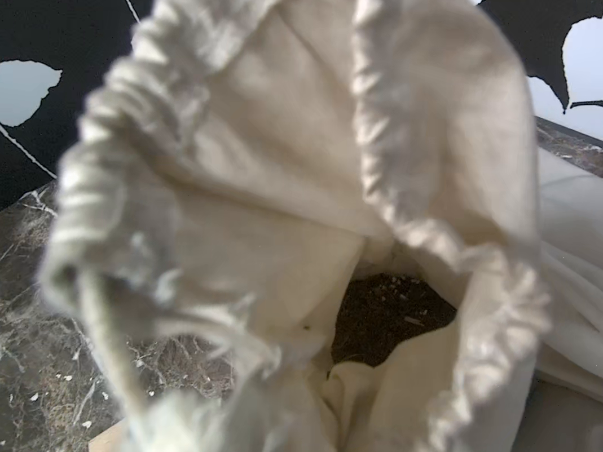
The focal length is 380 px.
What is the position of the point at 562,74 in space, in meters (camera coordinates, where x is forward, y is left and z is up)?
(0.414, -0.307, 0.166)

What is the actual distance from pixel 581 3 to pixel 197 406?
0.484 metres

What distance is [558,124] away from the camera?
0.452 m

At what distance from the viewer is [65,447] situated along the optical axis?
339mm

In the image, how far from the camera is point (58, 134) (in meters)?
0.622

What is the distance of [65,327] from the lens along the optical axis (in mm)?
418

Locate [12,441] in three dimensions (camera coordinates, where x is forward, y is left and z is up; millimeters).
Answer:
(354, 247, -172)

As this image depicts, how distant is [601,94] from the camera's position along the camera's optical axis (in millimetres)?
392

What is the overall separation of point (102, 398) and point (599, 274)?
0.391m

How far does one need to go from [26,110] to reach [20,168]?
86 mm

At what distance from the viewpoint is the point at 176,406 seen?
0.078m

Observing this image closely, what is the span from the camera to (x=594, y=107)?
0.406 meters

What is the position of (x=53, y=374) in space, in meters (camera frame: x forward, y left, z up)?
(0.386, 0.233, -0.131)

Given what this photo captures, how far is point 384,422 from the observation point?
9.1 centimetres

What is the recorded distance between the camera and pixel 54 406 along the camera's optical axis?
1.197 ft

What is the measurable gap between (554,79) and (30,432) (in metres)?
0.634
